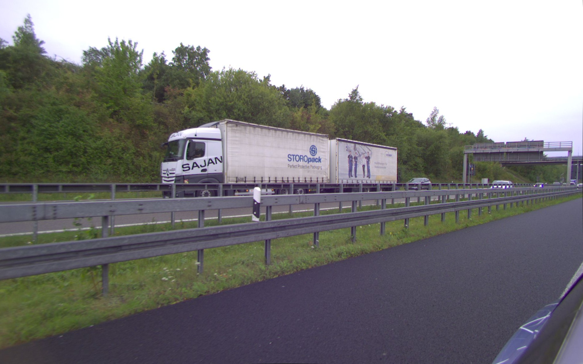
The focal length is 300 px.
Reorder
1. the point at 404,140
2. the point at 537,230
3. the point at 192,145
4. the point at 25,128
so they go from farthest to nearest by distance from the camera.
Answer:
1. the point at 404,140
2. the point at 25,128
3. the point at 192,145
4. the point at 537,230

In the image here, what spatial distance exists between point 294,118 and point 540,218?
35.8m

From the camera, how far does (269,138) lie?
16709 millimetres

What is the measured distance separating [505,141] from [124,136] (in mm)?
63942

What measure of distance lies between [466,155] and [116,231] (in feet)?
225

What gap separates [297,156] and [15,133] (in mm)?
19852

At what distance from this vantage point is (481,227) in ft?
32.2

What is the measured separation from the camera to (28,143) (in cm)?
2121

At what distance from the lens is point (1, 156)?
19.9 meters

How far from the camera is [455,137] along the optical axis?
6866 cm

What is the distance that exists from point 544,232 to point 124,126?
29.4 meters

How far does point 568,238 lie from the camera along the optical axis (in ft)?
25.4

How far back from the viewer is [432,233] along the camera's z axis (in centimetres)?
857

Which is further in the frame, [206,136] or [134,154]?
[134,154]

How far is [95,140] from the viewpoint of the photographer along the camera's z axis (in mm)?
23833

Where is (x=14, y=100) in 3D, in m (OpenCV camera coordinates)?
(-20.24, -5.55, 22.33)

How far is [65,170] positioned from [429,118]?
76.1 meters

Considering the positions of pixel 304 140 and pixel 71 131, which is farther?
pixel 71 131

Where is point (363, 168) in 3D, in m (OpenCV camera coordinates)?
(5.71, -0.69, 22.61)

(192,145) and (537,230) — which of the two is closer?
(537,230)

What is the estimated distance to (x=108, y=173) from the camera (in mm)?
23721

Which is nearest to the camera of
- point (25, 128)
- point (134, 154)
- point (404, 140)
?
point (25, 128)

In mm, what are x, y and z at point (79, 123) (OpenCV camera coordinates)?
(-15735, -4046, 22795)
